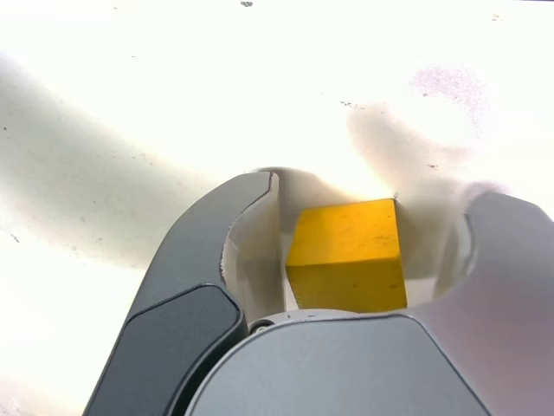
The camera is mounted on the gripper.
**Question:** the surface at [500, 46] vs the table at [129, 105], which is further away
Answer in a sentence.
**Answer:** In this photo, of the surface at [500, 46] and the table at [129, 105], the more distant one is the table at [129, 105].

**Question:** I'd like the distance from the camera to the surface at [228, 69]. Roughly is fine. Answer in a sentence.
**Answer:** From the lens, the surface at [228, 69] is about 5 inches away.

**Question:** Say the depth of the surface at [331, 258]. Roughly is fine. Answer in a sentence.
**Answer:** The distance between the lens and the surface at [331, 258] is 5 inches.

